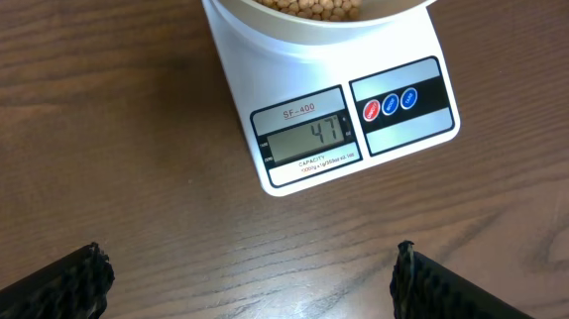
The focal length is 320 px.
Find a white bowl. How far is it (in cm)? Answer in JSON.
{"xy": [321, 32], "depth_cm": 15.2}
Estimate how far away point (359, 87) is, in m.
0.224
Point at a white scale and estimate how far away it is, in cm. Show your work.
Position in the image: (347, 105)
Edge pixels: (231, 90), (432, 26)
Apparent size = sqrt((432 - 231)^2 + (90 - 26)^2) = 211 px
Real size: about 15.1 cm
Distance = focal length * real size / apparent size = 320 * 15.1 / 211 = 22.9 cm
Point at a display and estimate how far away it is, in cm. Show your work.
Position in the image: (316, 135)
Edge pixels: (270, 150), (340, 127)
Apparent size = sqrt((340 - 270)^2 + (150 - 127)^2) = 74 px
Real size: about 5.1 cm
Distance = focal length * real size / apparent size = 320 * 5.1 / 74 = 22.1 cm
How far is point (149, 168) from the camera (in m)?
0.235
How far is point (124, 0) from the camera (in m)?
0.243
